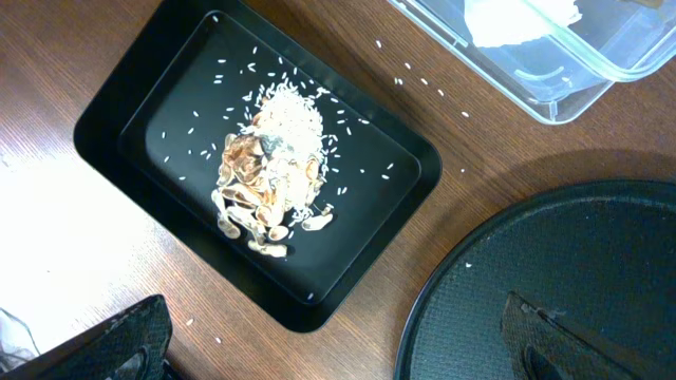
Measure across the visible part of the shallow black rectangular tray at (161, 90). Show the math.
True size ≈ 19.2 cm
Edge pixels: (181, 239), (322, 64)
Size in the image = sqrt((322 - 181)^2 + (239 - 64)^2) = 225 px
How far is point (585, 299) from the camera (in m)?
0.291
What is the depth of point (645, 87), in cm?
28.8
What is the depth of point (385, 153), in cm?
30.5
